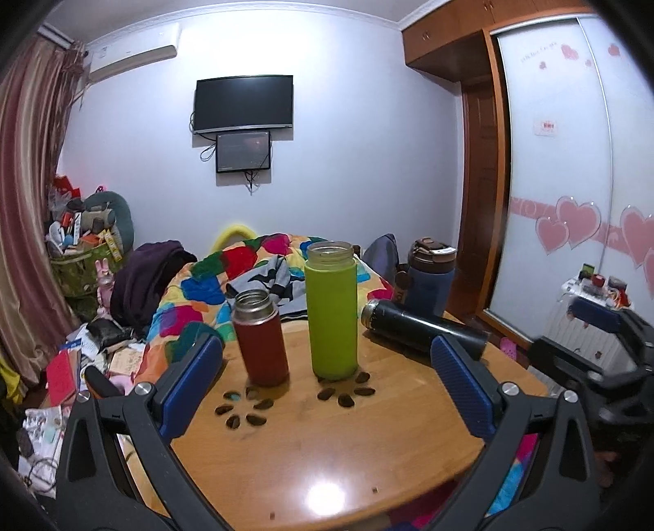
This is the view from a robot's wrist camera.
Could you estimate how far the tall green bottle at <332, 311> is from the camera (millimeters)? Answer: 294
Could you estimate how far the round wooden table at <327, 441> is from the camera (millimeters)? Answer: 226
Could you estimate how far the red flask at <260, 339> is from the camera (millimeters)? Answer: 284
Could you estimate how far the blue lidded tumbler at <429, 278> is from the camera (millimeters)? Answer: 373
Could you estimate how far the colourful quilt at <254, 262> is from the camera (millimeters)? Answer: 926
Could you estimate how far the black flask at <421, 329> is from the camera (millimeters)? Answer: 344
